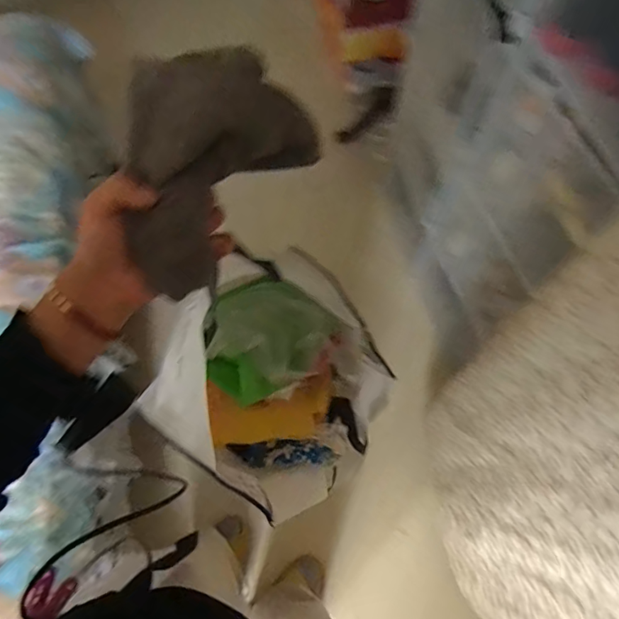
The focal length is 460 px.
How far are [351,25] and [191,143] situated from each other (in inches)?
70.81

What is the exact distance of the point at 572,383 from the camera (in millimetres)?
533

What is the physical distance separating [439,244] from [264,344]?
2.426ft

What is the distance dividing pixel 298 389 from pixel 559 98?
62.3cm

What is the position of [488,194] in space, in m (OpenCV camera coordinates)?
(0.415, -0.268, 1.076)

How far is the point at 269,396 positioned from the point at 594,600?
1.607 ft

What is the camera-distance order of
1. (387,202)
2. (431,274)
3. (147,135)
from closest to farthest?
(147,135), (431,274), (387,202)

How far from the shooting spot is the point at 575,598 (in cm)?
59.7

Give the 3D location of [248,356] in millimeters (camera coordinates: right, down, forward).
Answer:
(-92, 70, 691)

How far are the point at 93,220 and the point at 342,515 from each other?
3.754 feet

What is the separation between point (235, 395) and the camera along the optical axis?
0.713 metres

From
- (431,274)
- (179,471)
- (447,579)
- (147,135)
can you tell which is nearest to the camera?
(147,135)

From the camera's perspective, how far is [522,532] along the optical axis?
0.720 metres

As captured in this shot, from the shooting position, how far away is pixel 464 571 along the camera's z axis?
1.019 m

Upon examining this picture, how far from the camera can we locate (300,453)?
0.710 m

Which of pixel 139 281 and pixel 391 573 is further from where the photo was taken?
pixel 391 573

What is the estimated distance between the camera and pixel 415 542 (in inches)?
46.83

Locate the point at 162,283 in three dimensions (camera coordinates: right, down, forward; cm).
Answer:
(-11.2, -2.0, 34.7)

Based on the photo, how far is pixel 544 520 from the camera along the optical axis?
0.645 m

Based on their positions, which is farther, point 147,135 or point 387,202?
point 387,202

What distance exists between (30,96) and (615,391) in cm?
125.5

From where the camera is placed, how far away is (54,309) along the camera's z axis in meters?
0.339

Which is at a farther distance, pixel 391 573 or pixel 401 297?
pixel 401 297
